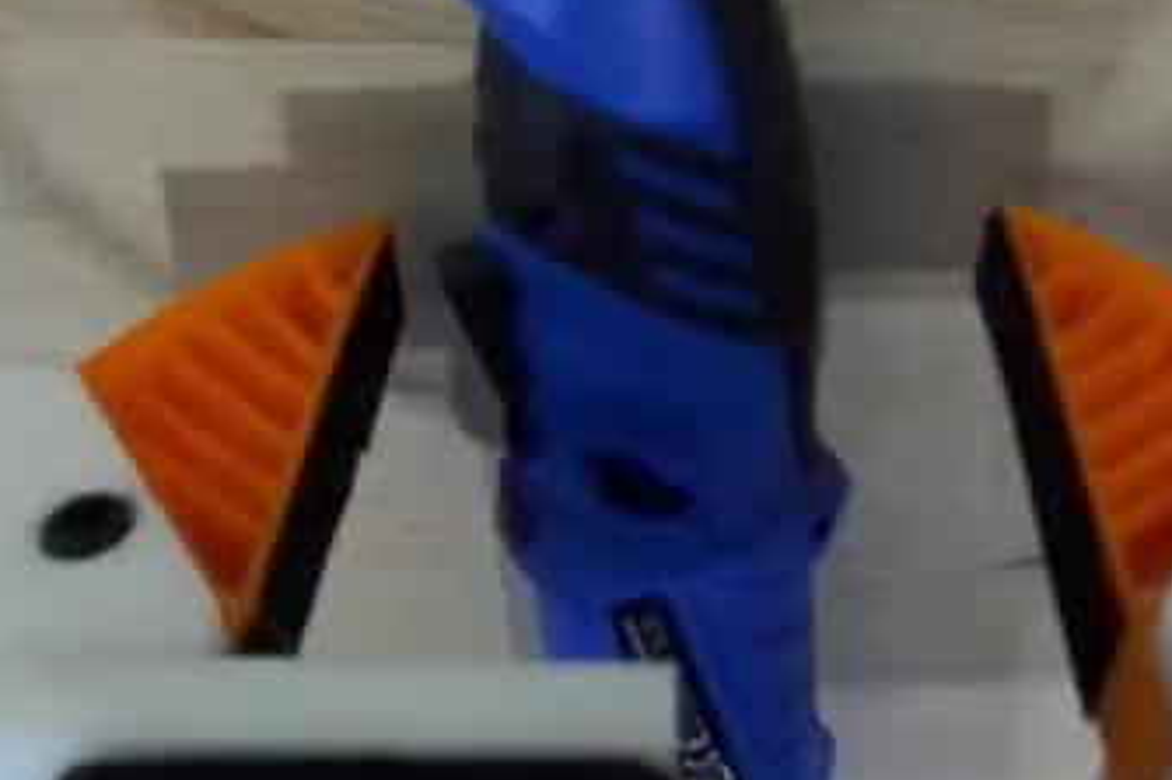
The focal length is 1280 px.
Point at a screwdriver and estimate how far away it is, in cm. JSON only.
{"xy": [641, 323], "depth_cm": 17.8}
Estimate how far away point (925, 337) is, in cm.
22.7
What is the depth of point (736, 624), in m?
0.20
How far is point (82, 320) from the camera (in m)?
0.21
